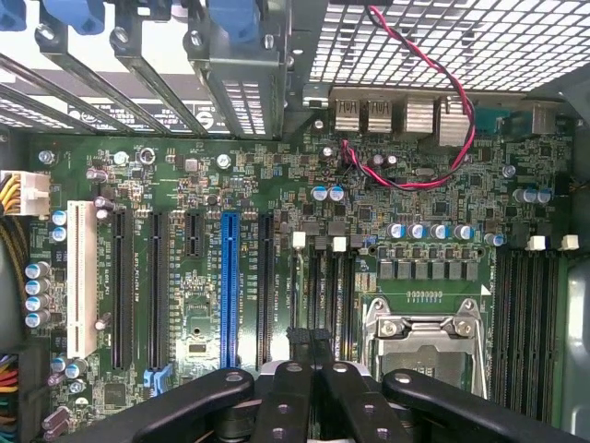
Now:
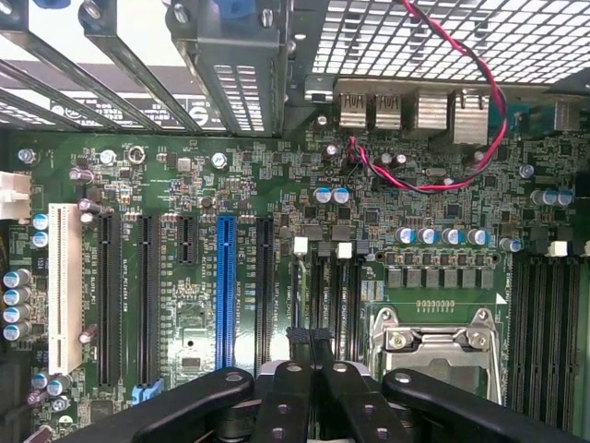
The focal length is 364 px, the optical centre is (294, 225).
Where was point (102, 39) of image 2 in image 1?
[128, 59]
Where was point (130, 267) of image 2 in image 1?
[141, 260]
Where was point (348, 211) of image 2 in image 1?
[343, 208]
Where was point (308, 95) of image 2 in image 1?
[305, 101]
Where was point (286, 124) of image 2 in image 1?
[285, 127]
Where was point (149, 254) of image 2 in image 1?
[159, 247]
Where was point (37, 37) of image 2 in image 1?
[72, 57]
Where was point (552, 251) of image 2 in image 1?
[531, 245]
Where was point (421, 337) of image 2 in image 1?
[411, 325]
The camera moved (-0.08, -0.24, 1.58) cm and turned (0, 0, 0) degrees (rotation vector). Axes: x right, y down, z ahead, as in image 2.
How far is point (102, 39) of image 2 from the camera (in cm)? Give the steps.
Same point in image 1: (128, 59)
Lens distortion: small
Corrected for the turn = (128, 59) rotated by (0, 0, 0) degrees = (128, 59)
Shift in x = 128 − 102 = 26 px
Pixels from centre = 128 − 294 = -166 px
Depth = (focal length × move right − pixels from centre × move ahead) / shift = (364 × (-0.08) − (-166) × 1.58) / 26 = (-29.12 − (-262.28)) / 26 = 233.16 / 26 = 9.0 cm
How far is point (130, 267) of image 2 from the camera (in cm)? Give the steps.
Same point in image 1: (141, 260)
Lens distortion: small
Corrected for the turn = (141, 260) rotated by (0, 0, 0) degrees = (141, 260)
Shift in x = 141 − 130 = 11 px
Pixels from centre = 141 − 294 = -153 px
Depth = (focal length × move right − pixels from centre × move ahead) / shift = (364 × (-0.08) − (-153) × 1.58) / 11 = (-29.12 − (-241.74)) / 11 = 212.62 / 11 = 19.3 cm
